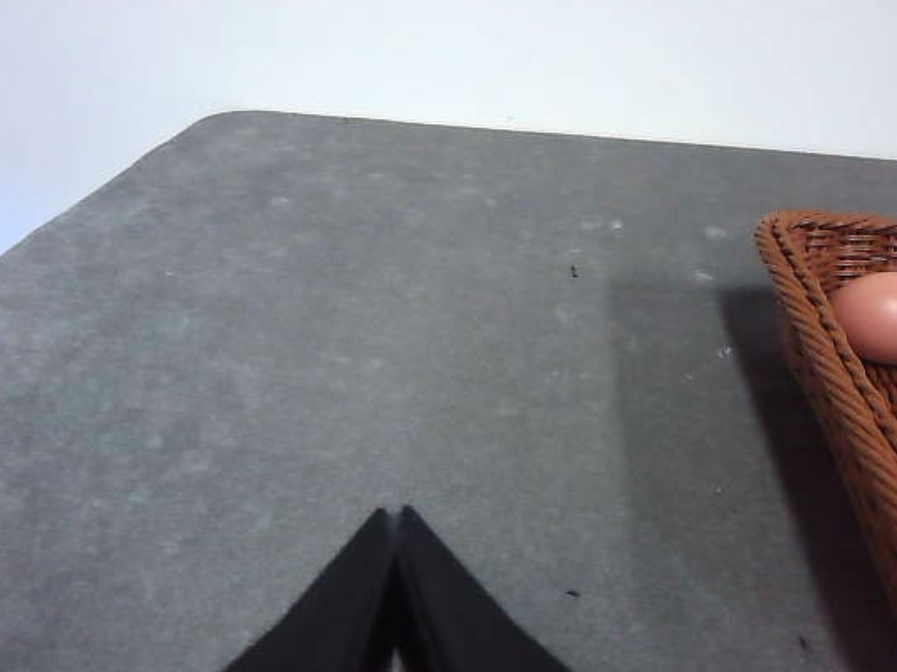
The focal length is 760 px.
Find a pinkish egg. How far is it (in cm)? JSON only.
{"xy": [877, 306], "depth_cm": 35.7}
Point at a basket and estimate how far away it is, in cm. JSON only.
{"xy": [865, 404], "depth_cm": 25.8}
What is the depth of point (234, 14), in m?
0.703
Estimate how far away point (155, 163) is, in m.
0.635
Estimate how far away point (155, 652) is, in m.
0.245
